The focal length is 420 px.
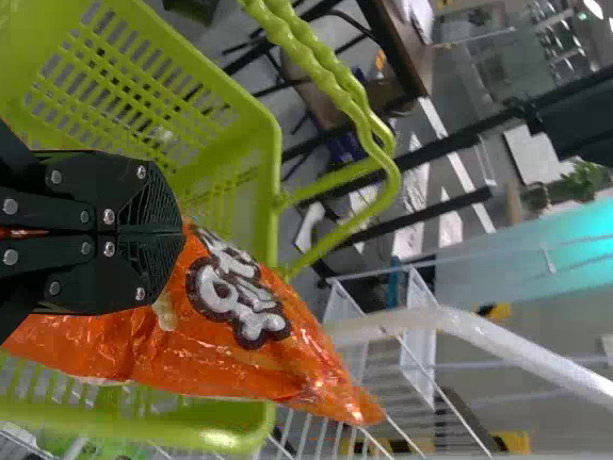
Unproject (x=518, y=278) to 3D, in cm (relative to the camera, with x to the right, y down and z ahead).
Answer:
(96.1, 22.1, 186.1)

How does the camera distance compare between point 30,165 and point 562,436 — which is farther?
point 562,436

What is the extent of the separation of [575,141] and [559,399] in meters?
0.925

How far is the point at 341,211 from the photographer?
241.3 centimetres

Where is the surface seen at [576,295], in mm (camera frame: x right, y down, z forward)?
(1087, 266, 1641)

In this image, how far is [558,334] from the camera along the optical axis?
1581mm

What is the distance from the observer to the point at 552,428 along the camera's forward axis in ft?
4.550

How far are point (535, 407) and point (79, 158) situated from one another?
5.704 feet

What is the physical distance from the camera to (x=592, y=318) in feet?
5.045

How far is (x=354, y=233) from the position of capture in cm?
211.4

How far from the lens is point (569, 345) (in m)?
1.523

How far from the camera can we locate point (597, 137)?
1431 mm

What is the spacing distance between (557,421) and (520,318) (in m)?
0.441

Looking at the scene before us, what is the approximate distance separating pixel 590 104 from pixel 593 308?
2.505 ft

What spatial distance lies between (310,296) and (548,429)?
108.9 centimetres

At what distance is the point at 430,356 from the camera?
1704mm

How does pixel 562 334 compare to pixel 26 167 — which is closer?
pixel 26 167

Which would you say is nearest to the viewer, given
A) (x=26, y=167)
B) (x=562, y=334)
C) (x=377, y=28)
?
(x=26, y=167)

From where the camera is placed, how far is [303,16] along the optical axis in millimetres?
1055

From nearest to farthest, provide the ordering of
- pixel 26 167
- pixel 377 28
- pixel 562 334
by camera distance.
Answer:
1. pixel 26 167
2. pixel 377 28
3. pixel 562 334

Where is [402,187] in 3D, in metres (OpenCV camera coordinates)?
(0.787, -0.346, 3.424)

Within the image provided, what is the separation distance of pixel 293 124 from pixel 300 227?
1.921 feet
